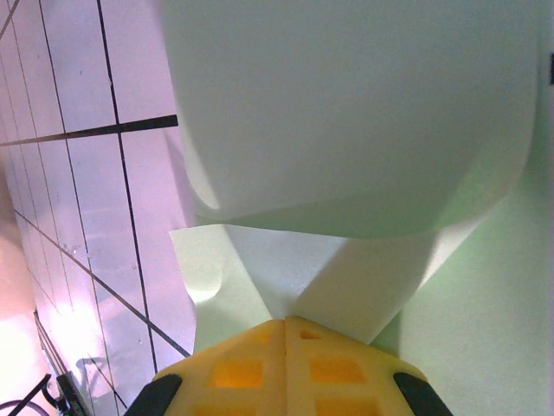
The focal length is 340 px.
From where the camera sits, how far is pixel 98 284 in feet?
0.794

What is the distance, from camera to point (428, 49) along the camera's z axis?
0.056m

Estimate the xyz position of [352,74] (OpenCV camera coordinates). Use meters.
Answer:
(0.015, -0.027, 0.066)

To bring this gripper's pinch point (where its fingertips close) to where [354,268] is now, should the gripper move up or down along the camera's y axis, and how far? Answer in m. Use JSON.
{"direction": "up", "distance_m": 0.023}

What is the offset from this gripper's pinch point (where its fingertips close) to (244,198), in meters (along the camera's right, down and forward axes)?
(-0.011, -0.038, 0.003)

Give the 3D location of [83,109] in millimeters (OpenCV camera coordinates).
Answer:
(-109, -57, 191)

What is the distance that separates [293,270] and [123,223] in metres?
0.127

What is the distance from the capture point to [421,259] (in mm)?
62

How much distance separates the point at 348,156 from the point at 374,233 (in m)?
0.016

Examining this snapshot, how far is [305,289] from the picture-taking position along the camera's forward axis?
0.083 meters

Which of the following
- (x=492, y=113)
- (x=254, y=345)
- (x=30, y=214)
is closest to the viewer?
(x=492, y=113)

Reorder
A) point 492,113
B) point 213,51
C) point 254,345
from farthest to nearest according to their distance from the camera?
point 213,51
point 254,345
point 492,113

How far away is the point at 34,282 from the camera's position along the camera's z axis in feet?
1.789

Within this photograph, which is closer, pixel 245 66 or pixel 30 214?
pixel 245 66

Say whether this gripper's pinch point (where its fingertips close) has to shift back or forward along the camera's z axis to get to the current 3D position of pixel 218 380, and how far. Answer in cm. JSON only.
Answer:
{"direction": "back", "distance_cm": 2.3}

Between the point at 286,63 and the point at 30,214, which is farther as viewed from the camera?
the point at 30,214

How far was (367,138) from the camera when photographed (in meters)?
0.066

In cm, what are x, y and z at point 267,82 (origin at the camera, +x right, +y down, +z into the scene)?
(-0.2, -3.1, 8.2)

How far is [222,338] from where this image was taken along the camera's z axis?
0.113 metres

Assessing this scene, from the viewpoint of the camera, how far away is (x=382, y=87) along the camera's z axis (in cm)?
6.2

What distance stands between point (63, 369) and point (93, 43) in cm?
49.8

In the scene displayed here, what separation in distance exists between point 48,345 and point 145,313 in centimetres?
51.8

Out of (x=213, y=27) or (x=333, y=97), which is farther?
(x=213, y=27)

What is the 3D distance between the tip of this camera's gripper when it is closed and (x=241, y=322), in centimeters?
1.8

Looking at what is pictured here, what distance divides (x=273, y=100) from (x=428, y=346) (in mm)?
63

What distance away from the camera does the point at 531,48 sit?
46 mm
